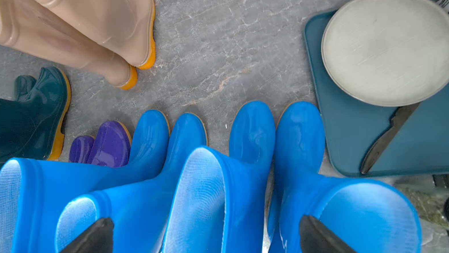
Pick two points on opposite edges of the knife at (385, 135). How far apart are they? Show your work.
True span ≈ 13.8 cm
Edge pixels: (360, 170), (409, 105)
Span in pixels = √((409 - 360)² + (170 - 105)²) = 81 px
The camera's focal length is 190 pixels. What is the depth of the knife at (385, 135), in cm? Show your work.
Distance = focal length · true span / span in pixels = 190 · 13.8 / 81 = 32.4 cm
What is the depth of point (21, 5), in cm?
26.7
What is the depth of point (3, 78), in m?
0.623
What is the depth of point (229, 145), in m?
0.386
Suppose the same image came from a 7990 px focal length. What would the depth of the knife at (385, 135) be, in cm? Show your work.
Distance = focal length · true span / span in pixels = 7990 · 13.8 / 81 = 1361.3 cm
